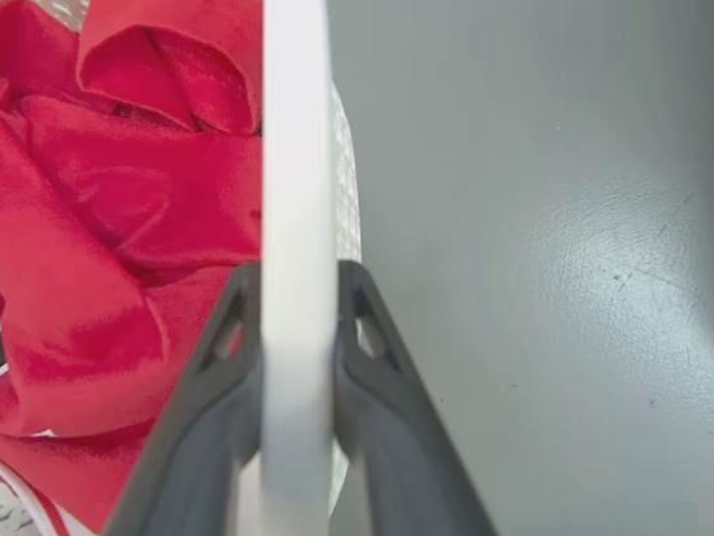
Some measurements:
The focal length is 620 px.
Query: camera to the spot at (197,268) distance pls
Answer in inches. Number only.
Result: 7.3
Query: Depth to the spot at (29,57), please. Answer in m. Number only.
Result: 0.187
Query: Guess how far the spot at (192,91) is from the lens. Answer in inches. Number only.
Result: 7.2
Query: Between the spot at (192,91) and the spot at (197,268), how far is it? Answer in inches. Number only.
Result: 2.2
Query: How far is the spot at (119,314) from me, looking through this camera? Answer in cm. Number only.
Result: 17.1
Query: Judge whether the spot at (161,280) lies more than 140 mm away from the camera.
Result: yes
